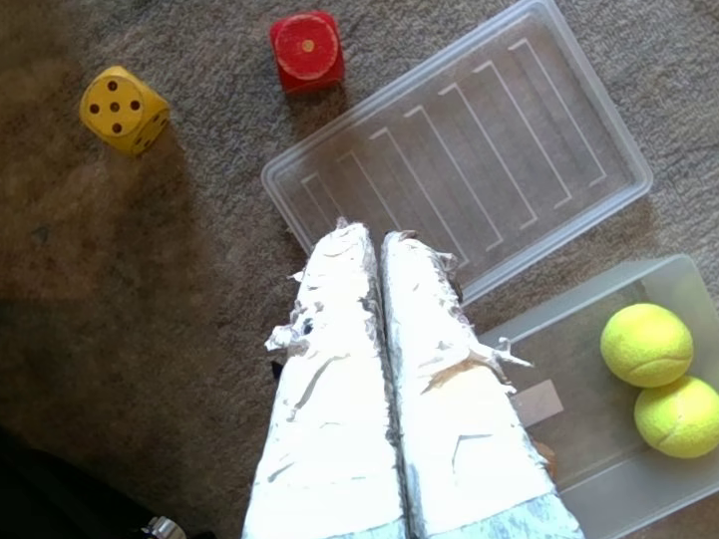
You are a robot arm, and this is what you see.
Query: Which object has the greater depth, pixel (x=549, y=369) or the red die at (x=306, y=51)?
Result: Pixel (x=549, y=369)
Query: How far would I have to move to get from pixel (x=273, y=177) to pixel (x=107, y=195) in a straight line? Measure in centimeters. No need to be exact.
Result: 14 centimeters
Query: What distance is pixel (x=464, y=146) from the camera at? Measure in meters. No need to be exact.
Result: 0.53 meters
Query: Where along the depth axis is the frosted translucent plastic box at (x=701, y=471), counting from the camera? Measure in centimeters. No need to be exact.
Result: 51 centimeters
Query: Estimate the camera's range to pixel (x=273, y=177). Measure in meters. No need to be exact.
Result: 0.52 meters
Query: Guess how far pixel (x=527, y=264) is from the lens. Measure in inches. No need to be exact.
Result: 21 inches
